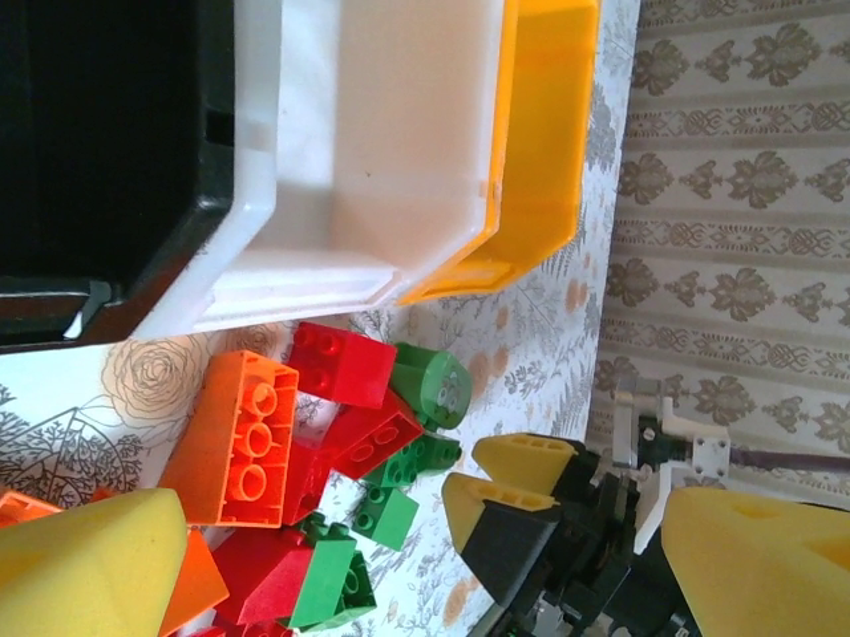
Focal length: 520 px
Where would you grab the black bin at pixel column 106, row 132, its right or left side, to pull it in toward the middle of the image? right
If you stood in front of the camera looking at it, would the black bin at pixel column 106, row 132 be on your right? yes
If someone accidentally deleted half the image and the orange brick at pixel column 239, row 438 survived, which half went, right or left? right
